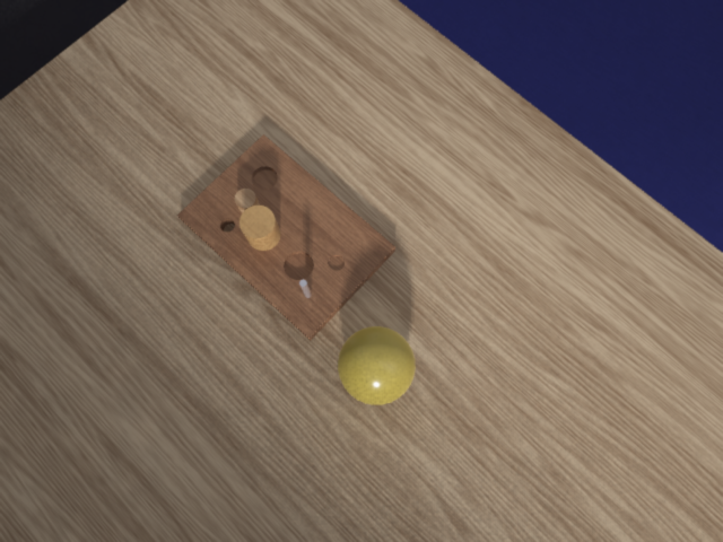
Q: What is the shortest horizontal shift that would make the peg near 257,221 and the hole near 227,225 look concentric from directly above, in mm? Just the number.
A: 37
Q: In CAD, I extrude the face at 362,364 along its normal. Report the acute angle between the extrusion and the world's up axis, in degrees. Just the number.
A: 23
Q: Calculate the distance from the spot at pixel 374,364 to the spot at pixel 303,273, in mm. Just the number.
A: 129
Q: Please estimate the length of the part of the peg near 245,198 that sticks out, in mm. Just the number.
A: 17
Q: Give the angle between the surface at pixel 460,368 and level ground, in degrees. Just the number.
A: 0
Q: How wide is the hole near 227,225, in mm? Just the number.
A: 14
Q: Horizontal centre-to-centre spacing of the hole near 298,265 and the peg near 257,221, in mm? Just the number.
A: 46
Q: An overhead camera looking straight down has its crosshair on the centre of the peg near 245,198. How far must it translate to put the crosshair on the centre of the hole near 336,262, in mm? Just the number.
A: 104
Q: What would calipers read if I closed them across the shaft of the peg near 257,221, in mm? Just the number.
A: 32
